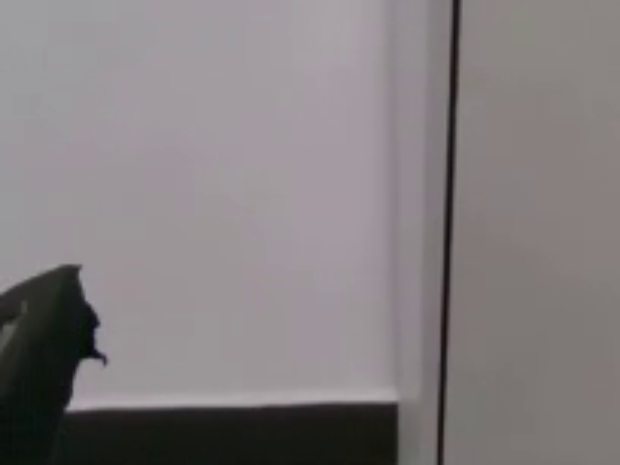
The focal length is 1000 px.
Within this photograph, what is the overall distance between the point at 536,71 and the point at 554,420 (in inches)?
6.82

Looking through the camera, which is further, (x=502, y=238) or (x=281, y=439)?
(x=281, y=439)

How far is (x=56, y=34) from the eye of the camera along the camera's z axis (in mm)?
625

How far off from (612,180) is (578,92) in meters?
0.042

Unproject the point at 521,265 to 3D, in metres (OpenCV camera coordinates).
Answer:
(0.087, 0.014, 0.404)

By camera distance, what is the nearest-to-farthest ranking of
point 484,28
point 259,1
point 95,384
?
1. point 484,28
2. point 259,1
3. point 95,384

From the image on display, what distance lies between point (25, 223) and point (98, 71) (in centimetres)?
12.3

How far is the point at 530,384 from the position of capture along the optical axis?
0.438 metres

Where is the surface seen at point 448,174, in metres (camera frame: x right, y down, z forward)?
(0.054, -0.022, 0.386)

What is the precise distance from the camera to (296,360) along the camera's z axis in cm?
73.8

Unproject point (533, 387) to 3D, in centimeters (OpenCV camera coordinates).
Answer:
(10.1, 7.0, 43.9)

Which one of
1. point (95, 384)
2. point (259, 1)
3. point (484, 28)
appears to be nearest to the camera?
point (484, 28)

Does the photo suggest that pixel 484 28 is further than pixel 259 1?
No

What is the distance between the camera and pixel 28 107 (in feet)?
2.124

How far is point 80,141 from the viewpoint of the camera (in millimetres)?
656

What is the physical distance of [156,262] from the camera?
698mm

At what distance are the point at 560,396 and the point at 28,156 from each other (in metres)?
0.389

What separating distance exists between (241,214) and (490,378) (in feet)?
0.936

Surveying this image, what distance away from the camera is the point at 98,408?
749 mm

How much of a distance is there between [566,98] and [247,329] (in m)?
0.403

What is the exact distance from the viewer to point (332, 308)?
0.715 metres

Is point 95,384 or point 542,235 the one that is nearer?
point 542,235

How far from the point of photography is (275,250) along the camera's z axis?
0.693 meters
